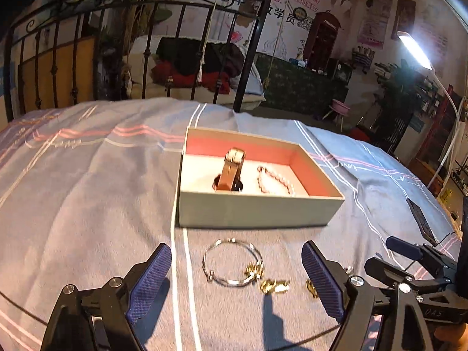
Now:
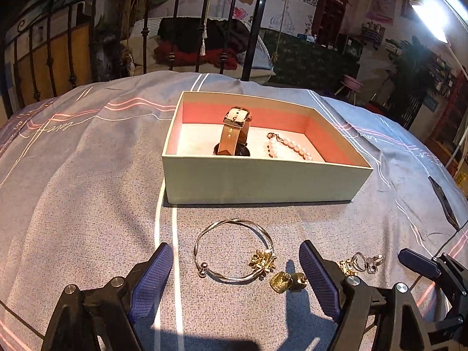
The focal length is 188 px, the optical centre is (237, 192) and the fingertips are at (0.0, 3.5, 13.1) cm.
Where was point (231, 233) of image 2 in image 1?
[230, 249]
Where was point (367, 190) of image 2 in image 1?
[342, 216]
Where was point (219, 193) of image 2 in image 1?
[221, 219]
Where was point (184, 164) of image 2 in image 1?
[196, 198]
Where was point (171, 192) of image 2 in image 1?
[183, 217]
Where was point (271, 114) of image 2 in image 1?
[262, 149]
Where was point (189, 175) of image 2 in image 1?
[199, 205]
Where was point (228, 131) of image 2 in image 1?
[227, 169]
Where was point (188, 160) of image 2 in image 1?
[198, 194]
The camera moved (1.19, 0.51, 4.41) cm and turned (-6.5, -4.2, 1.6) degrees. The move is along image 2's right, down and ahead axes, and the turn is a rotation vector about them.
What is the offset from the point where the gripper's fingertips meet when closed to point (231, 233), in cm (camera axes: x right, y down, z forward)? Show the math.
Same point in image 1: (230, 249)
Lens distortion: small
Without the rotation = (230, 249) rotated by (6.5, 4.2, -1.6) degrees = (245, 226)
Disparity in x = 245 - 231 = 14 px
Pixels from centre = 245 - 237 = 8 px
Depth = (focal length * move right - pixels from centre * move ahead) / disparity = (188 * 1.19 - 8 * 4.41) / 14 = (223.72 - 35.28) / 14 = 188.44 / 14 = 13.5 cm
Right of the camera = (x - centre x) * depth / focal length = (231 - 237) * 13.5 / 188 = -0.4 cm
Down from the camera = (y - centre y) * depth / focal length = (233 - 192) * 13.5 / 188 = 2.9 cm
From the fingertips = (right, down, depth) - fingertips = (-0.4, 2.9, 13.5) - (0.0, 3.5, 13.1) = (-0.4, -0.6, 0.4) cm
If I closed now, would that point be between the fingertips? maybe
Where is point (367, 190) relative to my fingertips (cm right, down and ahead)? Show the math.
Same point in image 1: (342, 216)
Lens distortion: too large to triangulate
Depth by eye: about 20.4 cm
Right of the camera: about 17.2 cm
Down from the camera: about -0.2 cm
From the fingertips = (right, down, depth) - fingertips = (17.2, -0.2, 20.4) - (0.0, 3.5, 13.1) = (17.2, -3.7, 7.3) cm
If I closed now, would that point be between the fingertips? no
